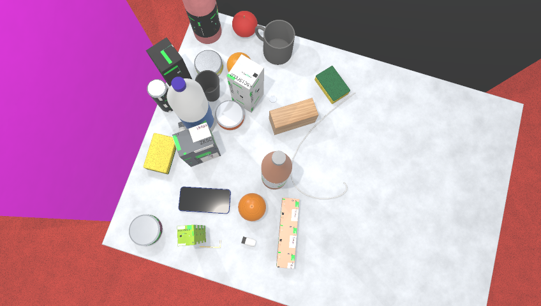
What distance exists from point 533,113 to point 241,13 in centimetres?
179.8

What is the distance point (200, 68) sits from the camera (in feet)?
3.662

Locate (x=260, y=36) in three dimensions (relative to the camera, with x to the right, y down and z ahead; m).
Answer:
(-0.030, -0.358, 1.144)

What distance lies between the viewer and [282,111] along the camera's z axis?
1050mm

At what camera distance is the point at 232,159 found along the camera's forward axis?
109.9cm

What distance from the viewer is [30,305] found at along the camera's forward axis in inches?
70.48

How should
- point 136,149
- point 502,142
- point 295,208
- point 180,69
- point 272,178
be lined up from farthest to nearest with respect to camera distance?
point 136,149 → point 502,142 → point 295,208 → point 180,69 → point 272,178

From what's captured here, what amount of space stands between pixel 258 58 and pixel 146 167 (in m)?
0.474

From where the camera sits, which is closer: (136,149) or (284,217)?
(284,217)

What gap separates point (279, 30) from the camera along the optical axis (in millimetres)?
1126

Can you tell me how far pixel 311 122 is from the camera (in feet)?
3.633

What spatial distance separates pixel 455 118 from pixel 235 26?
2.395ft

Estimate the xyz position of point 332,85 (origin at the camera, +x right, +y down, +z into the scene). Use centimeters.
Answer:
(18.5, -20.2, 111.8)

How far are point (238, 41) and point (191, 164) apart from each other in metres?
0.421

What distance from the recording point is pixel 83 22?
3.720 feet

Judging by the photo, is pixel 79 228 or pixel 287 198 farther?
pixel 79 228

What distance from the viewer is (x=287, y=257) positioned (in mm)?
1010

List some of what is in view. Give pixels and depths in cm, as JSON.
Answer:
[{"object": "phone", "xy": [204, 200], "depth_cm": 106.4}, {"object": "plug", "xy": [248, 241], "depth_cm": 103.6}, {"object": "sponge", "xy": [160, 153], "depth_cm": 106.5}]
